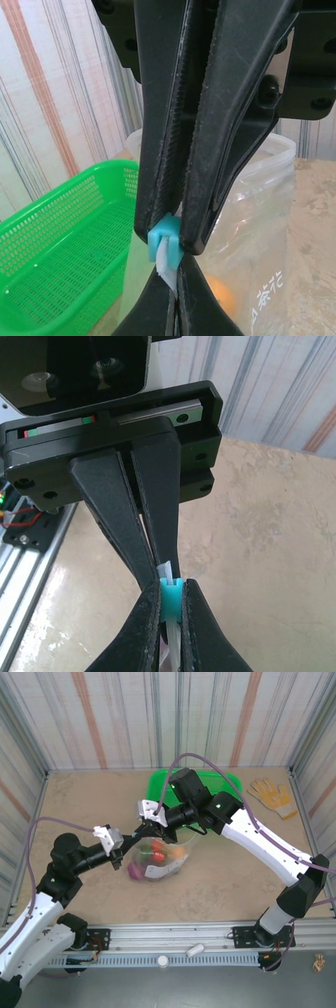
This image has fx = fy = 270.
Question: Find the distance between the white zipper strip at (167,274) and the spot at pixel (289,52).
Answer: 3.4in

Question: Compute the norm of the vector from the spot at pixel (243,60) to the spot at pixel (298,61).
Answer: 2.2in

Question: the camera and the white zipper strip at (167,274) less than 4.1in apart?
Answer: Yes

